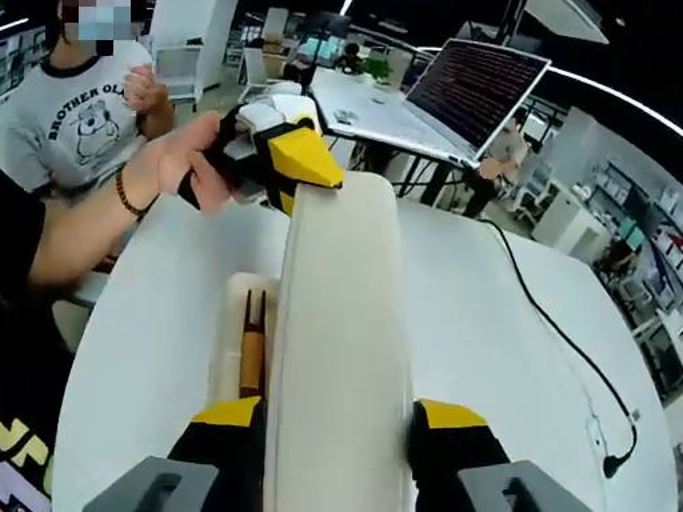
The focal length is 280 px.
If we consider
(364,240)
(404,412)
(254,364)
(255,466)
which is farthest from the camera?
(254,364)

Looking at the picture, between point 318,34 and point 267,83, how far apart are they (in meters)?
1.543

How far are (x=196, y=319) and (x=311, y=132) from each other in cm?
16.9

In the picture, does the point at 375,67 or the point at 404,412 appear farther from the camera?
the point at 375,67

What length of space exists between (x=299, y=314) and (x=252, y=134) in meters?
0.112

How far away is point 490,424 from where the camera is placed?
0.204m

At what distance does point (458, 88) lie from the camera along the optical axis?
18.18 inches

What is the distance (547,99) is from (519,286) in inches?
218.82

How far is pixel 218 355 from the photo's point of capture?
190 millimetres

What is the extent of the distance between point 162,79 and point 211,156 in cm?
246.5

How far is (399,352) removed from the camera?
4.25 inches

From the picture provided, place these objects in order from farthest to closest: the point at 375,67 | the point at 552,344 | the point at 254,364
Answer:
the point at 375,67
the point at 552,344
the point at 254,364

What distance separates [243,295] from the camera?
23.7 cm

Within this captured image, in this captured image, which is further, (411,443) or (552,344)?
(552,344)

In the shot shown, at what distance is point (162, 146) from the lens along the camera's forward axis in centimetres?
20.0

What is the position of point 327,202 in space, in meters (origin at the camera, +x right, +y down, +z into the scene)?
(-0.007, -0.027, 0.140)

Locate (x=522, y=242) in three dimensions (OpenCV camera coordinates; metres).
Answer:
(0.428, -0.040, 0.571)

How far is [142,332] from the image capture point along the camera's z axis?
7.05 inches

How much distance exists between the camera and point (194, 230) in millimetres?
284

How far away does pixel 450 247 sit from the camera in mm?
419

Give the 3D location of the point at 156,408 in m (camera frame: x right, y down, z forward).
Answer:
(-0.128, 0.103, 0.142)

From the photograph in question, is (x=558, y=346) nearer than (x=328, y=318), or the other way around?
(x=328, y=318)

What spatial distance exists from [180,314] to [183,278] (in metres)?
0.041
